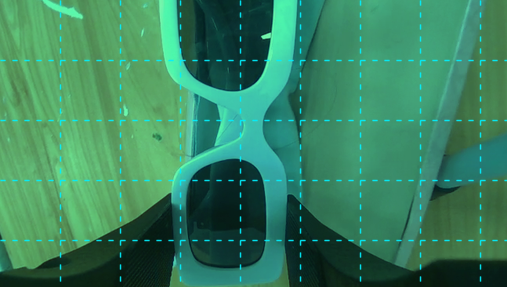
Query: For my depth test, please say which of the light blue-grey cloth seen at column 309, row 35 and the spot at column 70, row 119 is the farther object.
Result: The spot at column 70, row 119
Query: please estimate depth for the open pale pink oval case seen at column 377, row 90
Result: About 142 millimetres
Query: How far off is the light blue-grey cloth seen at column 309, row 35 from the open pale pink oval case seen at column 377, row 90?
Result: About 39 millimetres
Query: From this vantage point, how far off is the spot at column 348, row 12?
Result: About 144 millimetres
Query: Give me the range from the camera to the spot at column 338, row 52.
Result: About 149 millimetres
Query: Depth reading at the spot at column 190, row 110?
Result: About 190 millimetres
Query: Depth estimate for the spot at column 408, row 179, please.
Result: About 139 millimetres
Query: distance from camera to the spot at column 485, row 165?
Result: About 114 millimetres
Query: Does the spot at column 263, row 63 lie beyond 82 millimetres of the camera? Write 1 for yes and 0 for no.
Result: 1
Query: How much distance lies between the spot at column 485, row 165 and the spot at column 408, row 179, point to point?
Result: About 30 millimetres
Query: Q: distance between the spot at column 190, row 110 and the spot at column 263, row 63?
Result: About 82 millimetres
